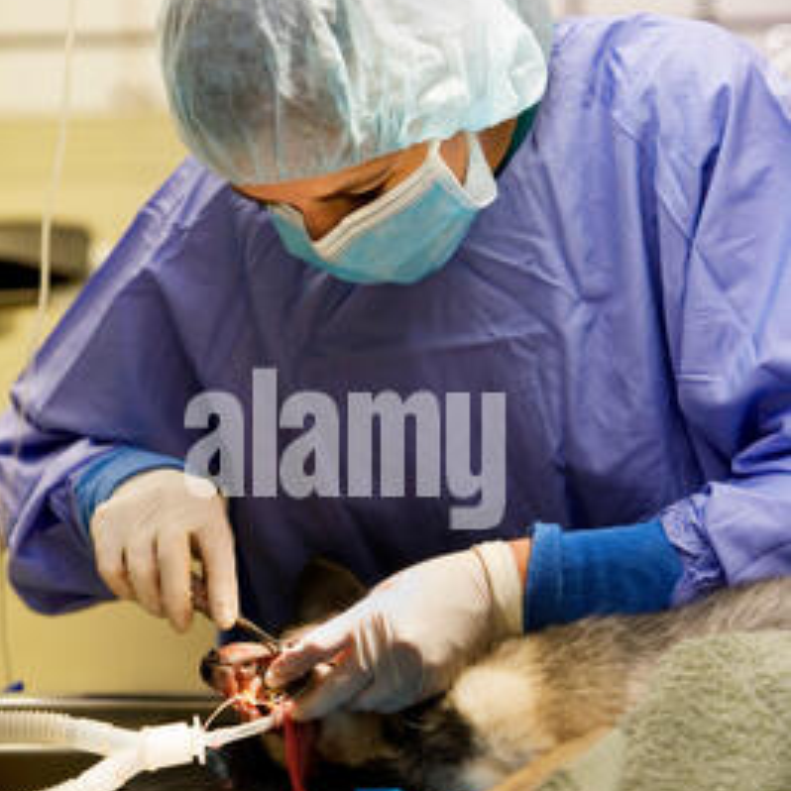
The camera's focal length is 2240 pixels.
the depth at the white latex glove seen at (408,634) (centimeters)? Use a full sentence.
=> Relative to the camera, the white latex glove seen at (408,634) sits at a depth of 141.3 cm.
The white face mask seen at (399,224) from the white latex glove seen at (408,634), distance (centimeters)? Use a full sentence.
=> As the crow flies, the white face mask seen at (399,224) to the white latex glove seen at (408,634) is 26.1 cm.
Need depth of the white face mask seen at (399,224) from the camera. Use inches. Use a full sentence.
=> From where the picture was taken, the white face mask seen at (399,224) is about 56.2 in away.
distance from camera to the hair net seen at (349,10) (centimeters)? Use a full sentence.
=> The hair net seen at (349,10) appears at a camera distance of 135.2 cm.
